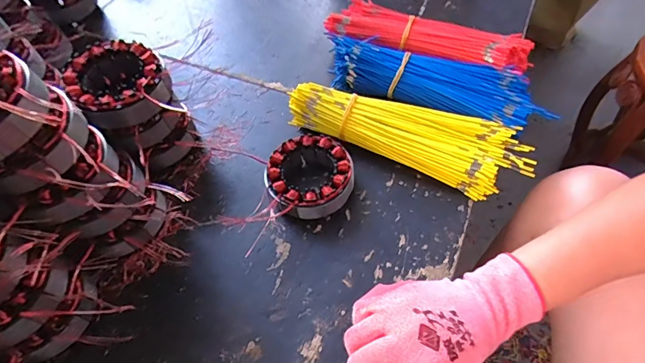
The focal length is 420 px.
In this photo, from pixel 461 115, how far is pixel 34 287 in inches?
16.56

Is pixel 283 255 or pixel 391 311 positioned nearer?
pixel 391 311

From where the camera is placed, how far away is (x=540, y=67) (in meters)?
1.352

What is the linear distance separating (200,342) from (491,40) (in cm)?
46.7

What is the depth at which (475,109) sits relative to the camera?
459mm

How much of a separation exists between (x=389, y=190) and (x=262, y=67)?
25.2 cm

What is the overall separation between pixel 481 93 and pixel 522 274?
0.820 feet

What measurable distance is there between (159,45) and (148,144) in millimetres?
218

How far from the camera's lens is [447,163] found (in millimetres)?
427

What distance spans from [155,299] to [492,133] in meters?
0.378

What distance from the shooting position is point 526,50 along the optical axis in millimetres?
523

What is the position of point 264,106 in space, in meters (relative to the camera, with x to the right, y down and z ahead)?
(-0.068, -0.091, 0.526)

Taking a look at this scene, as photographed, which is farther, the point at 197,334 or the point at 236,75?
the point at 236,75

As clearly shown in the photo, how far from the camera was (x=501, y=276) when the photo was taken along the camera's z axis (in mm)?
292

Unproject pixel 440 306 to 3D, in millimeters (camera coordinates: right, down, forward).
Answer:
(82, 87, 276)

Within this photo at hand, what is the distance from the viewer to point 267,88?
0.543 meters

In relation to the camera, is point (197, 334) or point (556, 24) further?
point (556, 24)

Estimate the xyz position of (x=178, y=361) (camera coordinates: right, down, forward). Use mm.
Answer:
(-121, 155, 364)

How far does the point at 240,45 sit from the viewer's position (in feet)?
1.963

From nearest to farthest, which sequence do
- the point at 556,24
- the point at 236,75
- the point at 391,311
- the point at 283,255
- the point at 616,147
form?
the point at 391,311, the point at 283,255, the point at 236,75, the point at 616,147, the point at 556,24

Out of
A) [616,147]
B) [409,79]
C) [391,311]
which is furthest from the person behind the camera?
[616,147]

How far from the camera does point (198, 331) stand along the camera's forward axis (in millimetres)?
377

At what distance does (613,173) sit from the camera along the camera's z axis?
1.376ft
